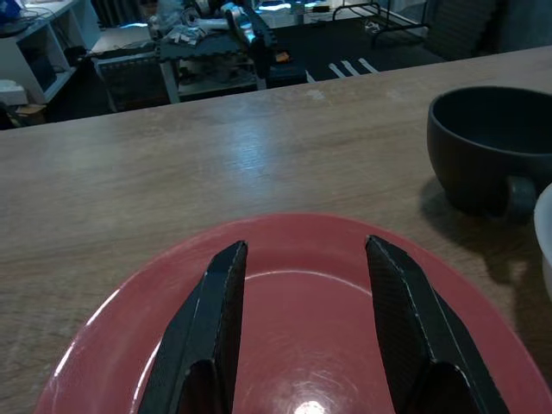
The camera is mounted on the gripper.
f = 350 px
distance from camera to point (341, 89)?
42.4 cm
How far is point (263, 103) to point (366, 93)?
11.9 cm
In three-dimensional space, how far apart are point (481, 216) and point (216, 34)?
152.6 cm
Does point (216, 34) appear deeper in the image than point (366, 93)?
yep
